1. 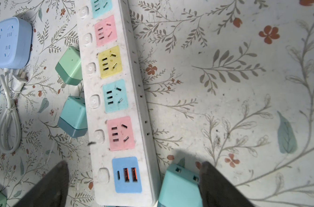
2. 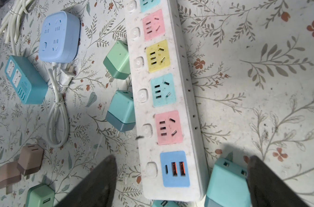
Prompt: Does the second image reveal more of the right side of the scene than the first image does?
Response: no

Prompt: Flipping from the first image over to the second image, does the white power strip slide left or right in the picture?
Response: right

